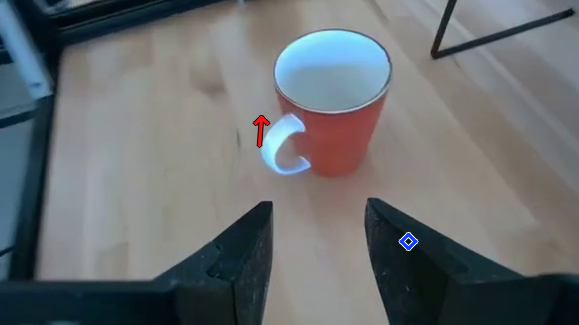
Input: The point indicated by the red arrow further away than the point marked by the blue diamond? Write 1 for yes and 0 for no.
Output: 1
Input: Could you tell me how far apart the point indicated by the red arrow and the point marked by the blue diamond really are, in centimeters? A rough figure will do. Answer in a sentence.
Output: The point indicated by the red arrow and the point marked by the blue diamond are 33 centimetres apart.
